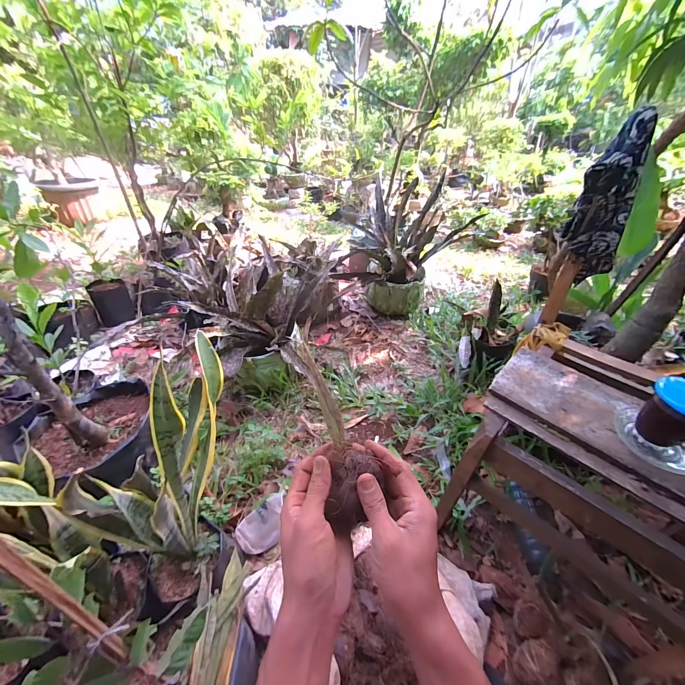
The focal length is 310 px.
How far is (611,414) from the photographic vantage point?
539 millimetres

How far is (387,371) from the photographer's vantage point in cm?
130.9

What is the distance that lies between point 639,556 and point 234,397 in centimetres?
114.0

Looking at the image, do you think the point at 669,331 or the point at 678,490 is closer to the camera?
the point at 678,490

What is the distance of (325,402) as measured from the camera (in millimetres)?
308

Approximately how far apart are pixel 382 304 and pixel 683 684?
4.540ft

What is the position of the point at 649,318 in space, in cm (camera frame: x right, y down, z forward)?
(84.7, -6.7, 85.2)

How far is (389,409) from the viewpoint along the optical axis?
1136mm

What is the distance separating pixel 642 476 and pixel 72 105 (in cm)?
224.8

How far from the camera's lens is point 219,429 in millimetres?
1019

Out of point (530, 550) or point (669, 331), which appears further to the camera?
point (669, 331)

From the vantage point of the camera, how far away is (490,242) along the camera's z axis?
2596 millimetres

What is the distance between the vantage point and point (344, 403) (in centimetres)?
114.2

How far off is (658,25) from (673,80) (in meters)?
0.22

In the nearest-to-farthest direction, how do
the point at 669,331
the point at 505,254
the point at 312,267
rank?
the point at 312,267 < the point at 669,331 < the point at 505,254

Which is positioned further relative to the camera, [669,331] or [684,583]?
[669,331]

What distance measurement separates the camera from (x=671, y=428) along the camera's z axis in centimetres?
45.5

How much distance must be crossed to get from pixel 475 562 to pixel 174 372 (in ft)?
3.95

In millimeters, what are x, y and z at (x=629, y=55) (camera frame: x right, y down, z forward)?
(1193, -1191, 1282)

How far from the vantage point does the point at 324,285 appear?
140.1 cm

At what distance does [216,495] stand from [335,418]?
2.402 feet

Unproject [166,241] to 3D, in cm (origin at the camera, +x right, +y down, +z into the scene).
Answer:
(-115.4, -66.0, 202.4)

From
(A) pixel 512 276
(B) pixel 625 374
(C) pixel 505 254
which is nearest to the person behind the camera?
(B) pixel 625 374
